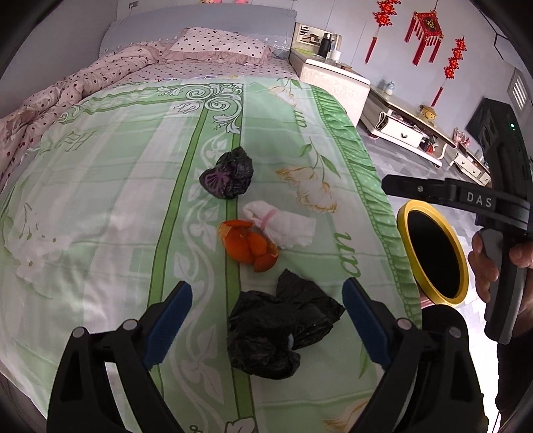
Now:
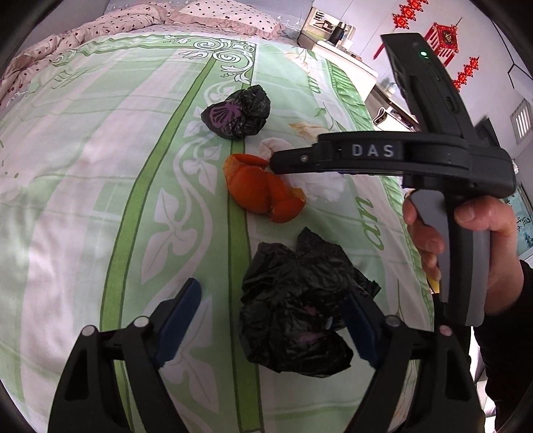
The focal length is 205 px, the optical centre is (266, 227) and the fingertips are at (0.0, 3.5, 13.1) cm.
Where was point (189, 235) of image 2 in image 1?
[199, 285]
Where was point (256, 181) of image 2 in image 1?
[240, 243]
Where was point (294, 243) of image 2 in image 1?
[276, 283]
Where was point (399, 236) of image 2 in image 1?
[380, 260]
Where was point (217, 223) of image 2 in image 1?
[217, 275]
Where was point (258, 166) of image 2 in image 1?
[243, 228]
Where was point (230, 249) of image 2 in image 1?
[227, 294]
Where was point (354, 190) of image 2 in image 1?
[333, 228]
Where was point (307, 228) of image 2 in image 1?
[287, 270]
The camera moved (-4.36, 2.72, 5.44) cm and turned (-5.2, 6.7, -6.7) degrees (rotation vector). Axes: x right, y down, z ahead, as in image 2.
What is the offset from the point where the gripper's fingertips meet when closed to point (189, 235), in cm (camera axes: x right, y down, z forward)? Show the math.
Match in image 1: (199, 285)
Lens distortion: too large to triangulate
Estimated depth ≈ 13.8 cm
Right of the camera ≈ -5.5 cm
Down from the camera ≈ 0.6 cm
From the fingertips = (right, down, depth) − fingertips = (-5.5, 0.6, 13.8) − (0.0, 3.5, 13.1) = (-5.5, -2.9, 0.7) cm
Between the fingers? no
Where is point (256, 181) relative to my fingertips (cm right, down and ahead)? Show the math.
Match in image 1: (240, 243)
Lens distortion: small
Without the rotation = (240, 243) rotated by (5.2, -6.7, 6.7) degrees = (215, 220)
Shift in x = 215 − 256 = -41 px
Pixels from centre = 215 − 266 = -51 px
Depth = (focal length × move right − pixels from centre × move ahead) / shift = (205 × (-4.36) − (-51) × 5.44) / (-41) = (-893.8 − (-277.44)) / (-41) = -616.36 / (-41) = 15.0 cm
Right of the camera = (x − centre x) × depth / focal length = (256 − 266) × 15.0 / 205 = -0.7 cm
Down from the camera = (y − centre y) × depth / focal length = (181 − 227) × 15.0 / 205 = -3.4 cm
From the fingertips = (right, down, depth) − fingertips = (-0.7, -3.4, 15.0) − (0.0, 3.5, 13.1) = (-0.7, -6.9, 1.9) cm
Between the fingers? no
